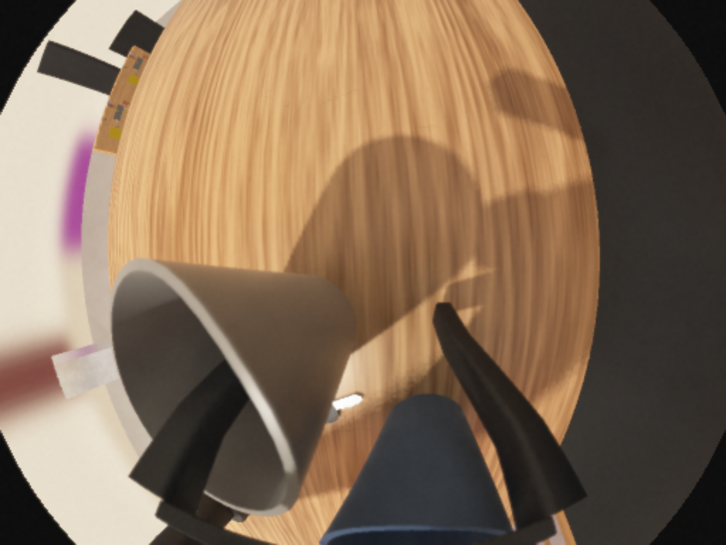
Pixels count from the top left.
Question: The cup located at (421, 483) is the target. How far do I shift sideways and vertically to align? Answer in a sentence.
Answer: To center the cup located at (421, 483) on the tool axis, the gripper moves 0.8 in to the right and 0.8 in down.

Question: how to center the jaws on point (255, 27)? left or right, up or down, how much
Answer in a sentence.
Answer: In the plane normal to the approach direction, the tool must move to align with point (255, 27) by 4.5 in to the left and 9.1 in up.

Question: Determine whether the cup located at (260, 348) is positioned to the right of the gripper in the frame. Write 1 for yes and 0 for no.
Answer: 0

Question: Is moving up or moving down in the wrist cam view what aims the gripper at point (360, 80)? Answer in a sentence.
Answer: For pointing at point (360, 80), the required shift in the wrist image is up.

